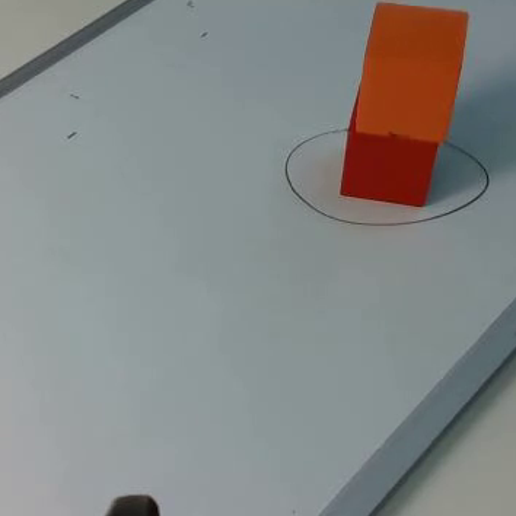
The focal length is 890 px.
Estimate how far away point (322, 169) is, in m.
0.557
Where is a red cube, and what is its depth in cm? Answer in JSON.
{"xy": [388, 169], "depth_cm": 51.4}
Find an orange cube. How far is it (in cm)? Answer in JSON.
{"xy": [416, 63], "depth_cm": 46.0}
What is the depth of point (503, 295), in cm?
48.7
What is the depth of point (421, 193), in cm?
52.1
